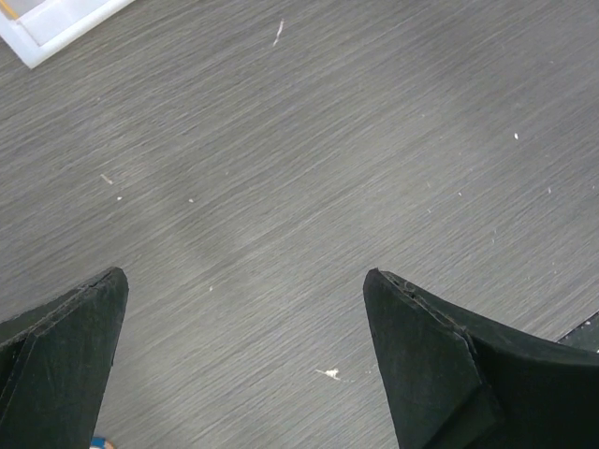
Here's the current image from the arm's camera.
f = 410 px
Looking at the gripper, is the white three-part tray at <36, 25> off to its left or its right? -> Looks like left.
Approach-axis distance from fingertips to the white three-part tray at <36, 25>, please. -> 198 mm from the fingertips.
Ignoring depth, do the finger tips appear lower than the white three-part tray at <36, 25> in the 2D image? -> Yes.
